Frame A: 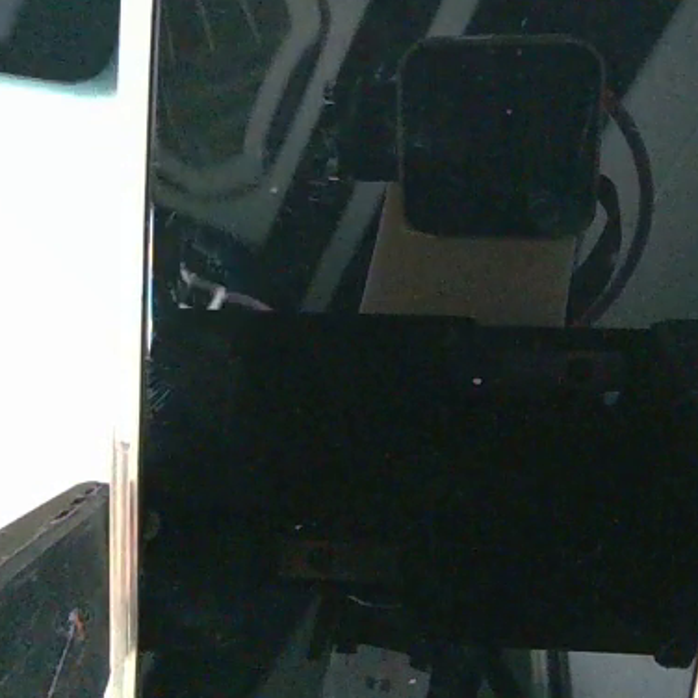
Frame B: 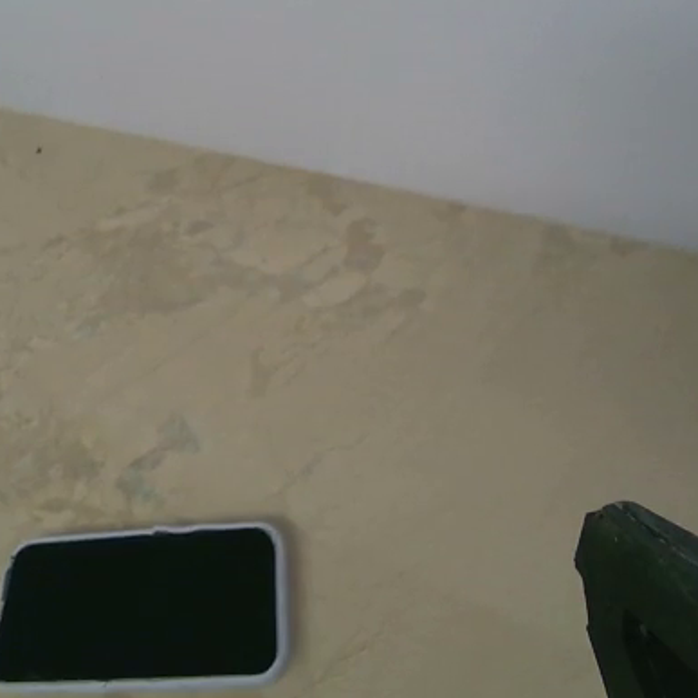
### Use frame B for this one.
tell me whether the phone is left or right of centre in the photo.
left

